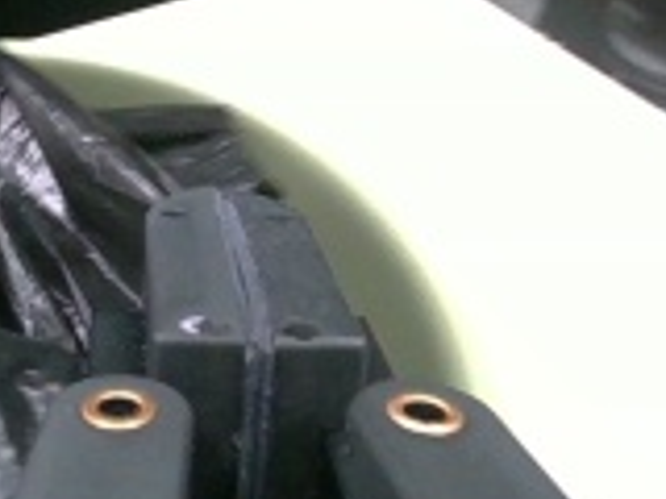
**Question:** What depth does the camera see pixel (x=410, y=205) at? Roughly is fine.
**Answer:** The depth is 48 cm.

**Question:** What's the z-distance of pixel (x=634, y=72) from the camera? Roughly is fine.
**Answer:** Pixel (x=634, y=72) sits about 178 cm away.

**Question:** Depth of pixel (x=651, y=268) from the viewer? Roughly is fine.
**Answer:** Maybe 46 cm.

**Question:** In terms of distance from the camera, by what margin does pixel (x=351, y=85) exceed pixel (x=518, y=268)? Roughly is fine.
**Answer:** 11 cm farther.

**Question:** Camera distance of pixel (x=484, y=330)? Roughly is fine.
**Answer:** 42 cm from the camera.

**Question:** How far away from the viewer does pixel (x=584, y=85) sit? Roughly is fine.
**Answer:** It's roughly 57 cm from the lens.

